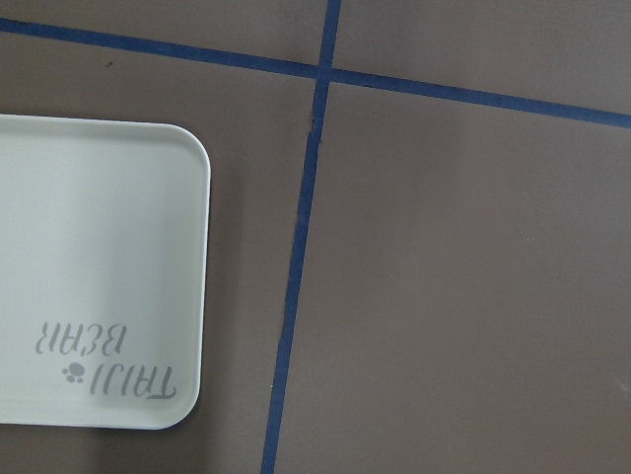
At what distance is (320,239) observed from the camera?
35.3 centimetres

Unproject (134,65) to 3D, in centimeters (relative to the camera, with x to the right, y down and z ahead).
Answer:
(-13.7, -12.7, 34.2)

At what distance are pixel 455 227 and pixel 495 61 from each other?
134 mm

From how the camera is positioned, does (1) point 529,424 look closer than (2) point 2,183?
No

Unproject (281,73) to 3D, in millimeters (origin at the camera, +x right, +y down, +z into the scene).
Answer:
(-27, -124, 348)

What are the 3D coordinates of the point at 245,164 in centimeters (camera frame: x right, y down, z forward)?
(-5.5, -5.4, 34.8)

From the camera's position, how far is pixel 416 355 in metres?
0.359

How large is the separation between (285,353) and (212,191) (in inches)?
5.37

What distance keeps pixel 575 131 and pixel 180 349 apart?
0.352 m

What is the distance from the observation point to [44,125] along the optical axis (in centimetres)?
33.6

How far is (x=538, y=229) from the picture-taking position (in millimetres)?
362

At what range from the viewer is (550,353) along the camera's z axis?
365 mm

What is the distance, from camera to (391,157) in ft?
1.163

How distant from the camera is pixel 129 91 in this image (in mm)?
342

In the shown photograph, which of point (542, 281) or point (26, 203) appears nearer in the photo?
point (26, 203)

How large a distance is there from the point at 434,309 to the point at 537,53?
21.8cm

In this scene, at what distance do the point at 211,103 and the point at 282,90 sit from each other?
5.5cm

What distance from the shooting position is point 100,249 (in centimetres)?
34.2

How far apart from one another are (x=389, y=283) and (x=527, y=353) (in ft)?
0.410

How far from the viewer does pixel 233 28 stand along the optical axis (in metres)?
0.346
